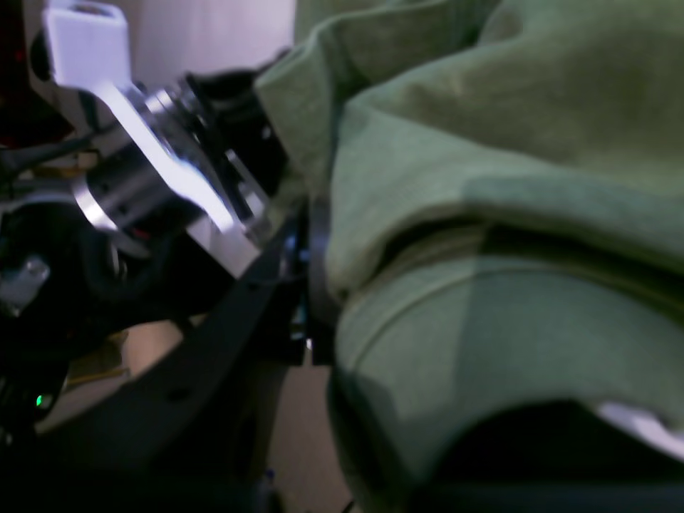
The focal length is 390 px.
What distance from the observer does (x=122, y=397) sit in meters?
0.056

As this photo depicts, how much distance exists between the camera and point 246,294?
0.081 metres

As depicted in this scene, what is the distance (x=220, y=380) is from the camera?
0.059m

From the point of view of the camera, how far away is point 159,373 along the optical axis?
6.1 centimetres

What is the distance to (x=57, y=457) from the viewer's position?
4.6cm

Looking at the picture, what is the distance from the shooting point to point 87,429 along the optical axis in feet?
0.164

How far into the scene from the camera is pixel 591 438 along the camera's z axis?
0.164 feet

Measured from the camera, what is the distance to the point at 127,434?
49 millimetres
